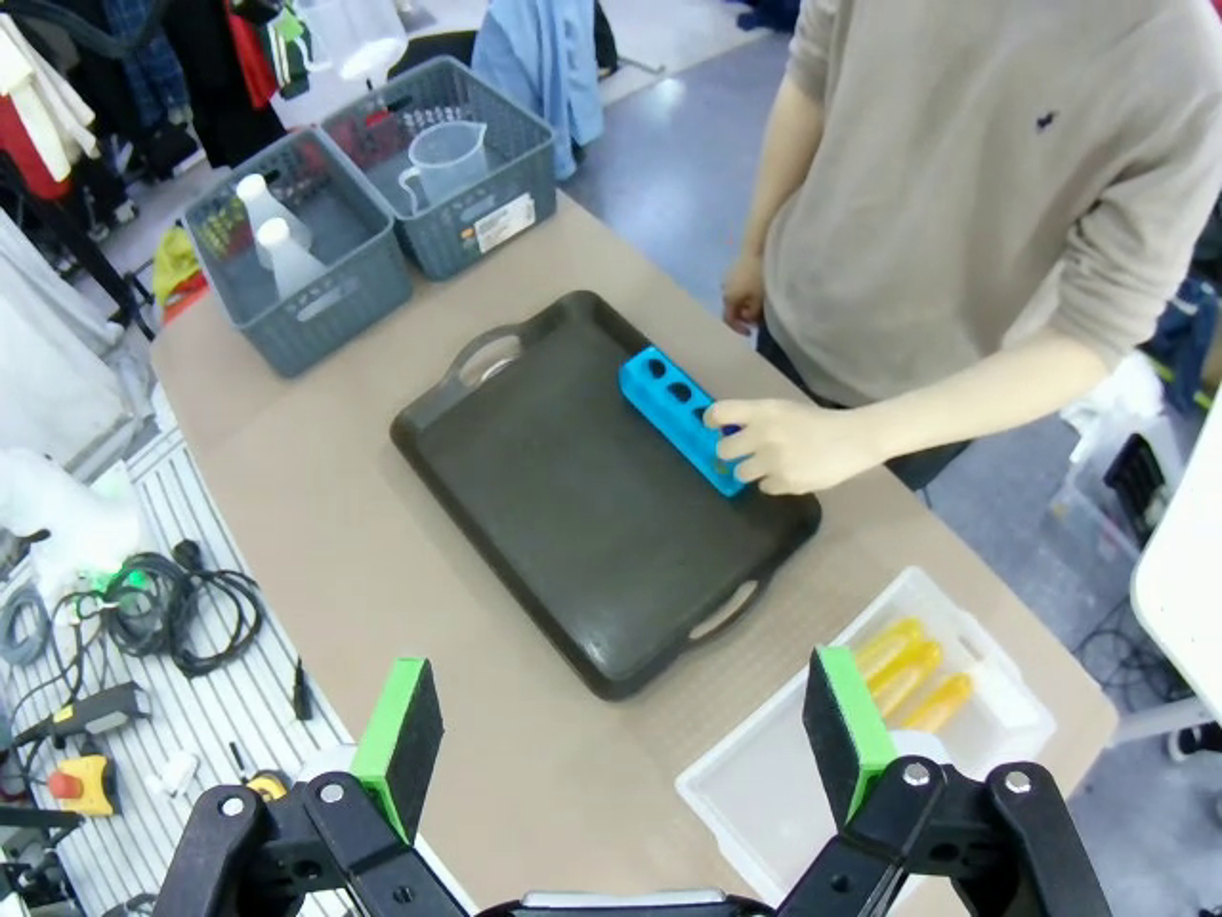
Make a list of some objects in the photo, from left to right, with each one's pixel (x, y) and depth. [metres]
1. yellow plastic object: [92, 770], 0.671 m
2. black cable: [149, 606], 0.806 m
3. white plastic bottle: [260, 205], 0.769 m
4. yellow plastic object: [270, 786], 0.680 m
5. white plastic bottle: [293, 268], 0.756 m
6. gray plastic basket: [367, 279], 0.756 m
7. gray plastic basket: [375, 132], 0.902 m
8. clear measuring cup: [447, 159], 0.850 m
9. light blue cloth: [539, 54], 1.635 m
10. dark brown serving tray: [623, 554], 0.675 m
11. white plastic tray: [758, 789], 0.581 m
12. yellow plastic object: [883, 648], 0.599 m
13. yellow plastic object: [894, 684], 0.581 m
14. yellow plastic object: [955, 690], 0.576 m
15. black cable: [1137, 661], 1.390 m

